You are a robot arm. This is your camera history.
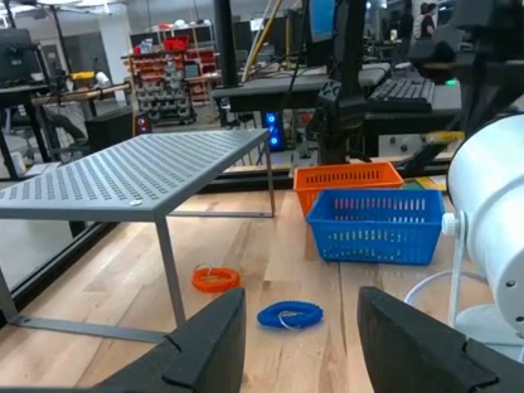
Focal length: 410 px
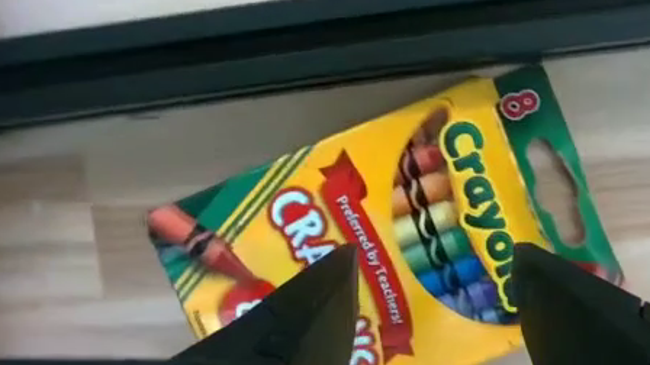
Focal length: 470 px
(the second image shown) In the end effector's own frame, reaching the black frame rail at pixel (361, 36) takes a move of 1 in to the left, 2 in up and 1 in forward.
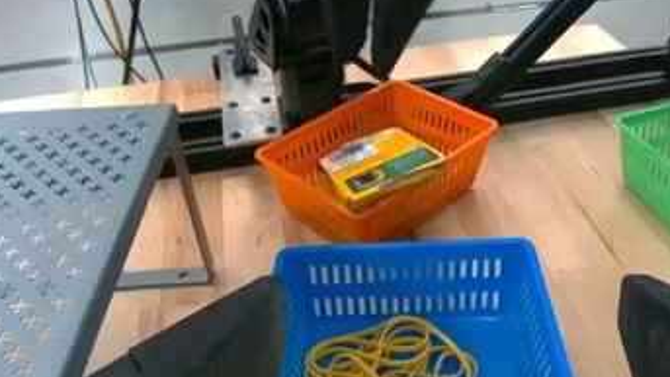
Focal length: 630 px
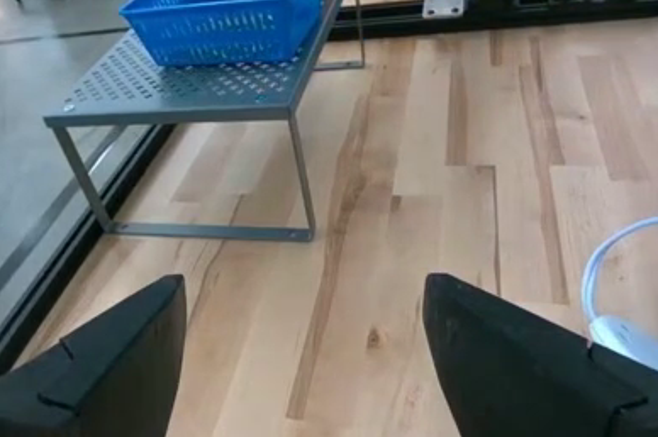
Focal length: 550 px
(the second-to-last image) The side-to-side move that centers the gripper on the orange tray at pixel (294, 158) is 4 in to the left.
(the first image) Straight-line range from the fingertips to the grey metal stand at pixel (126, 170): 15 in.
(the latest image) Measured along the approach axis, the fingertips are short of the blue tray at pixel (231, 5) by 14 in.
